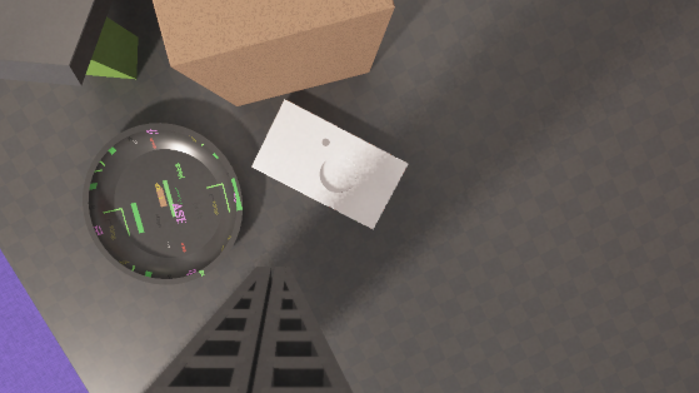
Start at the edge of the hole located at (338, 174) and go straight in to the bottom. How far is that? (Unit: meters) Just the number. 0.003
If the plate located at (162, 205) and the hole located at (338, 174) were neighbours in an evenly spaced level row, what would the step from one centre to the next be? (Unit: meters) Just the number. 0.147
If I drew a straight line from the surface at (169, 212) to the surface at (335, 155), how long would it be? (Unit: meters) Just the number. 0.149
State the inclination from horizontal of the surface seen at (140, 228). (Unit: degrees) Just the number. 0
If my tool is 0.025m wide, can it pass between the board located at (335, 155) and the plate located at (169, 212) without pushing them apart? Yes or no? no
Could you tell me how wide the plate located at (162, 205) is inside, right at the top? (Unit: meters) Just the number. 0.123
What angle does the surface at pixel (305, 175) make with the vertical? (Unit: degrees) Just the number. 90
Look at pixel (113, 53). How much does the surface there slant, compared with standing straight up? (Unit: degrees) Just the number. 0
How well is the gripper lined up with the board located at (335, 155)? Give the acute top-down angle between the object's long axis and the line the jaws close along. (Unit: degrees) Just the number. 27
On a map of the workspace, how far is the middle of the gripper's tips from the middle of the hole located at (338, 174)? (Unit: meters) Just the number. 0.030
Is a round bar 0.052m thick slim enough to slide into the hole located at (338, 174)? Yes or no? no
